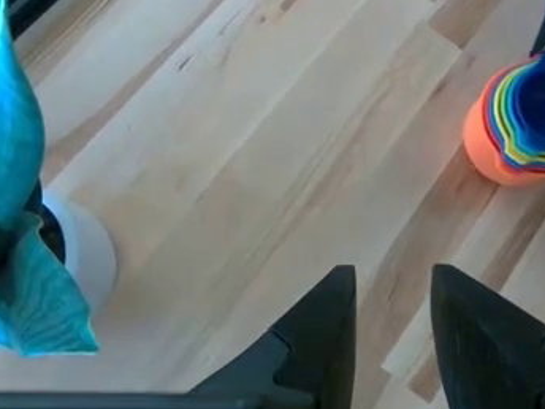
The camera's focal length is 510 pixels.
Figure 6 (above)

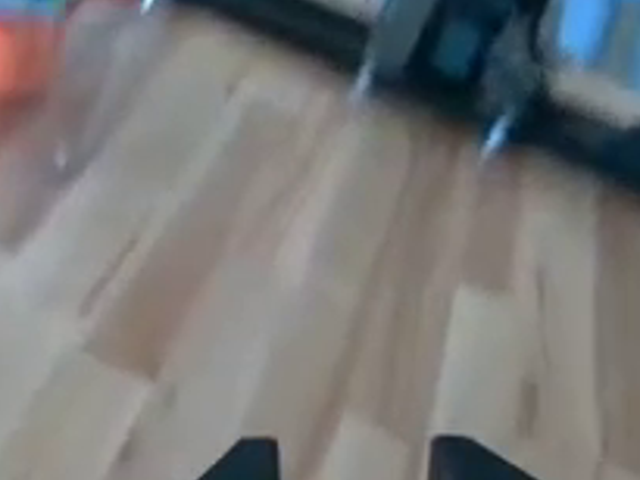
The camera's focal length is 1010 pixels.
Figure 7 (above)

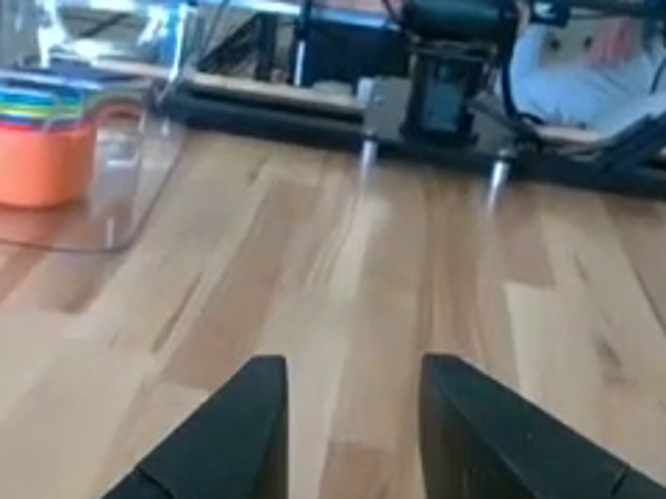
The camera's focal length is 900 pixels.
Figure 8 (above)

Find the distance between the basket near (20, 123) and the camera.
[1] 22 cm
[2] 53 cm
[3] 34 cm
2

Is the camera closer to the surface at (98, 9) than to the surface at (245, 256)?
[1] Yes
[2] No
2

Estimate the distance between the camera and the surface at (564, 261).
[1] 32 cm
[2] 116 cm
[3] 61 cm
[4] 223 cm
3

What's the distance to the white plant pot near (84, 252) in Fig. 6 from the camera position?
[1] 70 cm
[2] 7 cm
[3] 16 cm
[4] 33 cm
4

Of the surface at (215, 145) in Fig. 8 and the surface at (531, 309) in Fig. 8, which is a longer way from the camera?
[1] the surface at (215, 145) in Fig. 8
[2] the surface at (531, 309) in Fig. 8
1

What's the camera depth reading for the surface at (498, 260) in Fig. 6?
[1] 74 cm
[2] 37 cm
2

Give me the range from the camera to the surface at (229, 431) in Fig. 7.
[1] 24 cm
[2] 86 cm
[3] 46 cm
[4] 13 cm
3

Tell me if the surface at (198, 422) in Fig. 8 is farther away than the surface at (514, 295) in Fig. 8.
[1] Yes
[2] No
2

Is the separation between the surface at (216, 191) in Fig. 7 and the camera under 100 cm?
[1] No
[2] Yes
2

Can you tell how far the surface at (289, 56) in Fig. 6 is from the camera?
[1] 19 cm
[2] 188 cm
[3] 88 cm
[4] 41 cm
4

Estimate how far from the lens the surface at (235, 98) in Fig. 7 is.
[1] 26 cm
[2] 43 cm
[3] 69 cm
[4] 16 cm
3

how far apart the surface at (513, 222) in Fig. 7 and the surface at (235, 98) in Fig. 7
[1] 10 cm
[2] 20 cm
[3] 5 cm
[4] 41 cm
2

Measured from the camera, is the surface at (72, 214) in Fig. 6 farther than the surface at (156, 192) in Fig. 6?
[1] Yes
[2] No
2

